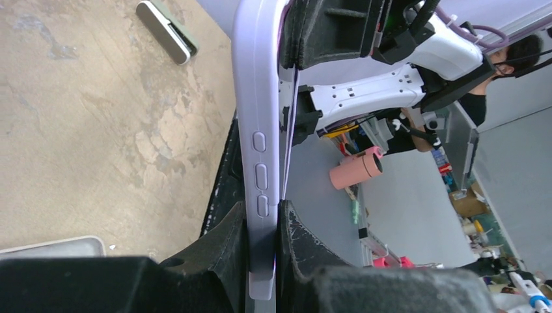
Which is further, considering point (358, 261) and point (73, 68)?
point (358, 261)

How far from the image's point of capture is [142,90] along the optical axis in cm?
39.0

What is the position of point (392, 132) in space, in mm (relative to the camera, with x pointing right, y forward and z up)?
(586, 1451, 141)

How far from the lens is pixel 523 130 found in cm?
279.6

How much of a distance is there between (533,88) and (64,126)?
11.734 feet

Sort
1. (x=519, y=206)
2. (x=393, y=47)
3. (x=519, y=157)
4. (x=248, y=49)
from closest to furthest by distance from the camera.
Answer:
(x=248, y=49) → (x=393, y=47) → (x=519, y=206) → (x=519, y=157)

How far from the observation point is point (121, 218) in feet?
0.988

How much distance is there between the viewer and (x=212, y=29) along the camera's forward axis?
60.6cm

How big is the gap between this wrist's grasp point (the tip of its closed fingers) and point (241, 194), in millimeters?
324

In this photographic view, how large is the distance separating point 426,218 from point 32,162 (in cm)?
278.9

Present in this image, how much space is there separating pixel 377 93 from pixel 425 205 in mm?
2477

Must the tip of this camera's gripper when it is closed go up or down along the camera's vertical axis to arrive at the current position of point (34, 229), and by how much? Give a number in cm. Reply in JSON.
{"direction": "down", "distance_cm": 3.6}

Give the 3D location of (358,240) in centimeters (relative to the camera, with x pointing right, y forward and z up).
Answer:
(22.5, 80.2, -23.2)

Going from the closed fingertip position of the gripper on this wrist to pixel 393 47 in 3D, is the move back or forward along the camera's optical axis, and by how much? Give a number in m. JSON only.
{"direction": "forward", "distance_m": 0.128}

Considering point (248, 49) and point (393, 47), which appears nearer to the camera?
point (248, 49)

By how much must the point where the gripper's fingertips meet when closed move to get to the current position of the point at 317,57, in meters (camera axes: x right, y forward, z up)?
(0.028, 0.001, 0.079)

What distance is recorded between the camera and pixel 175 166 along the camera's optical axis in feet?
1.272

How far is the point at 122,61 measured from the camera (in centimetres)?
37.9

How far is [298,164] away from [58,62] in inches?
19.17

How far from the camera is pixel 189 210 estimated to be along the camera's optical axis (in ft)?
1.241

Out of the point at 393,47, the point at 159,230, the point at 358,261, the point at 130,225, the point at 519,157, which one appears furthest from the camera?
the point at 519,157

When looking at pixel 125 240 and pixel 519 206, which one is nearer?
pixel 125 240

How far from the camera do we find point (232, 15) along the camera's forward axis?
647 mm

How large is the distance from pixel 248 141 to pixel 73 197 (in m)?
0.271

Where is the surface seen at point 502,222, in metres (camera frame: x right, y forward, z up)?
(1.980, 2.458, -0.563)

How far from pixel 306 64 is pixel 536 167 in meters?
3.391

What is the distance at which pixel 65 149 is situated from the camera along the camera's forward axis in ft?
0.922
